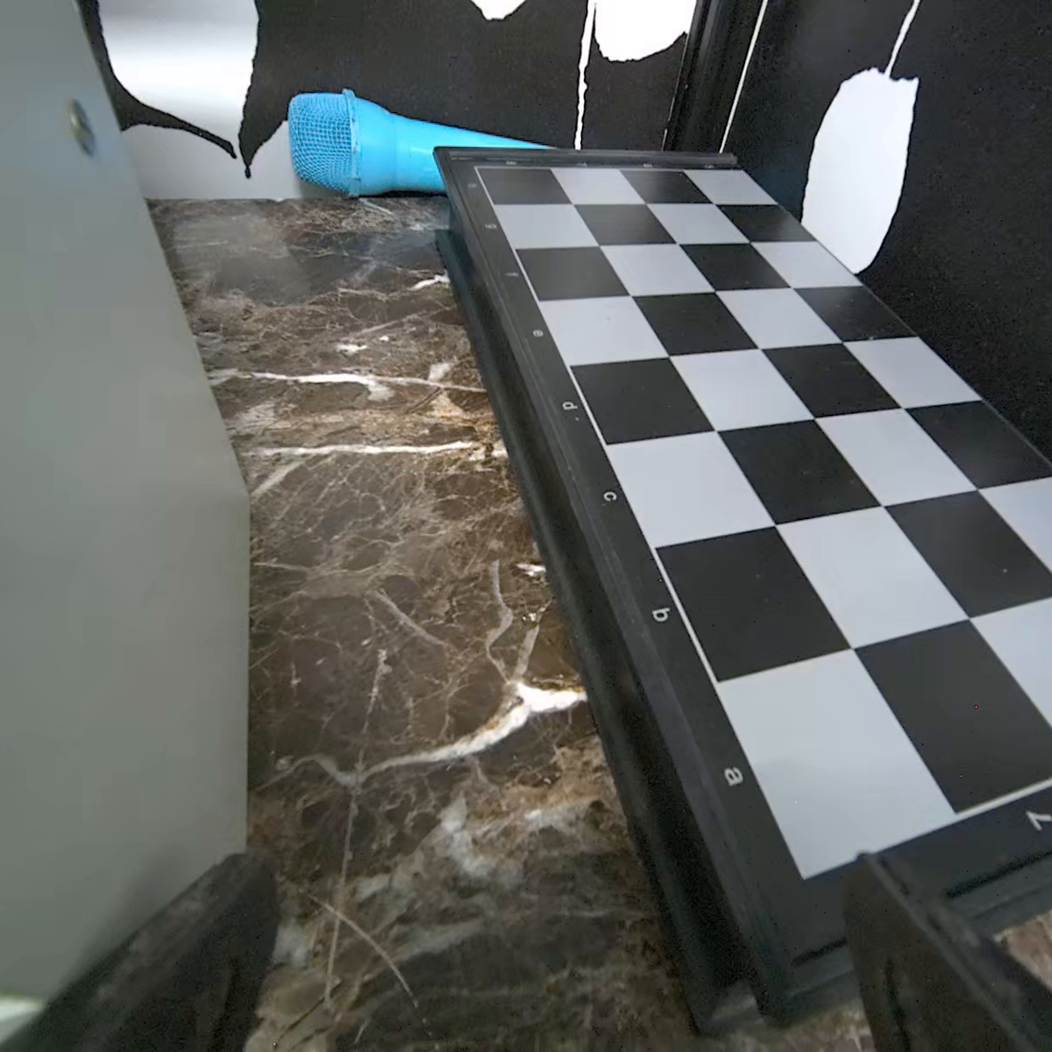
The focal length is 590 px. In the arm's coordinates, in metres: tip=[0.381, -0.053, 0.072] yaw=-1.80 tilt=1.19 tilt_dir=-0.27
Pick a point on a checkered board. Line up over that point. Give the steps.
Checkered board: at (924, 666)
Going straight down, the gripper lands at: (547, 951)
Error right in the image ≈ 0.094 m
Error up in the image ≈ 0.055 m
Image right, in the arm's axes = (cos(yaw), sin(yaw)) = (cos(-1.80), sin(-1.80)) = (-0.227, -0.974)
Image up, in the arm's axes = (-sin(yaw), cos(yaw)) = (0.974, -0.227)
Move = error right × image right + error up × image up = 0.094 × (-0.227, -0.974) + 0.055 × (0.974, -0.227) = (0.032, -0.104) m
Goal = tip + move = (0.381, -0.053) + (0.032, -0.104) = (0.413, -0.157) m
Length of the move = √(0.032² + (-0.104)²) = 0.109 m
Lined up to begin with (within 0.02 m)? 0.109 ≥ 0.02, so no
